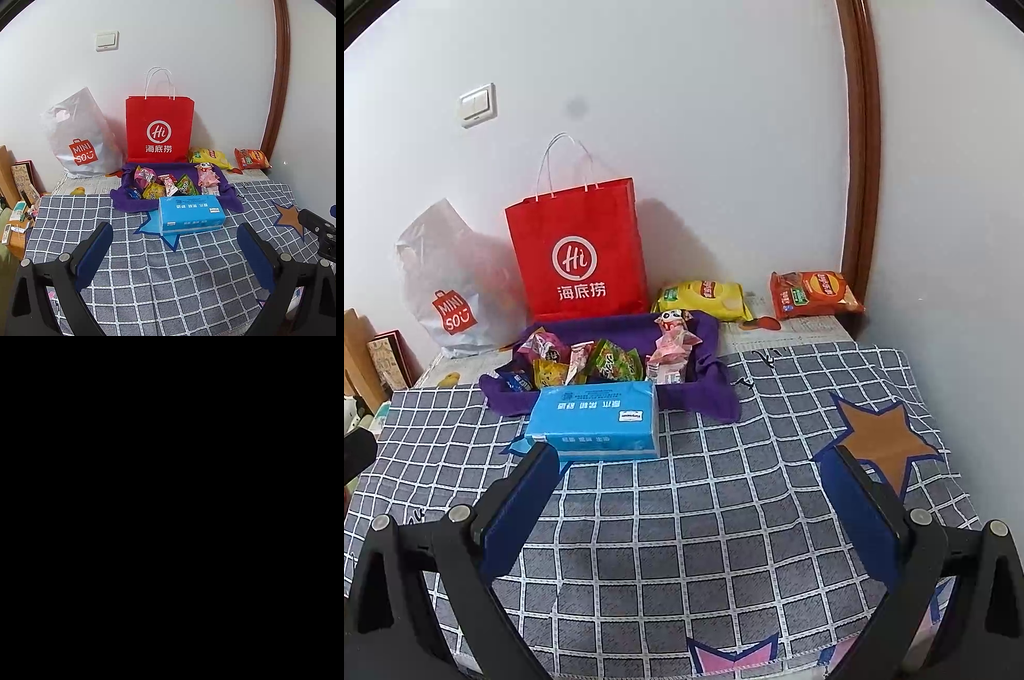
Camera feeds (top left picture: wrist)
What is the true 3D distance from the purple cloth-lined tray at (126,204) to the blue rectangular tissue pack at (190,213)? I need it in centimetres. Format: JSON
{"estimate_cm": 17.4}
Find the depth of the purple cloth-lined tray at (126,204). I need it in centimetres. Format: JSON
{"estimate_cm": 40.9}
closer to camera: the spot at (121,261) or the blue rectangular tissue pack at (190,213)? Format: JSON
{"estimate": "spot at (121,261)"}
Need the closer of the grey checked tablecloth at (152,271) and the spot at (171,161) to the camera. Format: JSON
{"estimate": "grey checked tablecloth at (152,271)"}
Report the depth value at the spot at (265,267). I need it in centimetres. Format: JSON
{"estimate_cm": 6.0}
what's the real distance the spot at (265,267) to the grey checked tablecloth at (152,271)
I need it in centimetres. Format: JSON
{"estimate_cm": 27.9}
By what amount is the spot at (222,132) deeper than the spot at (139,272)? I need it in centimetres. Format: JSON
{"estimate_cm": 44.0}
